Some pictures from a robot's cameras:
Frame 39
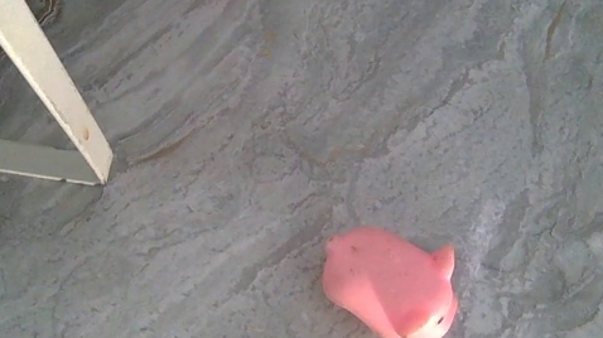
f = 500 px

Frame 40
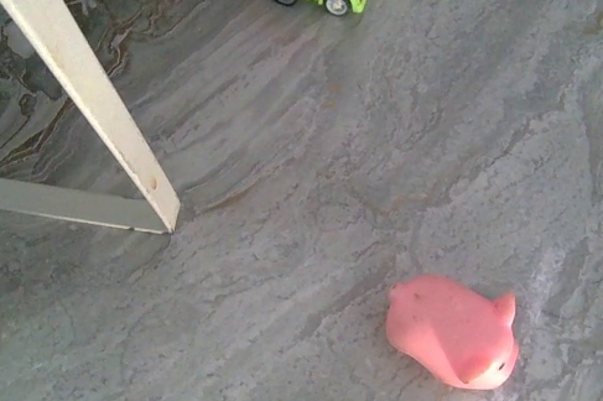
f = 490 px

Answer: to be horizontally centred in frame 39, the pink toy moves left.
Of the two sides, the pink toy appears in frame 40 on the right.
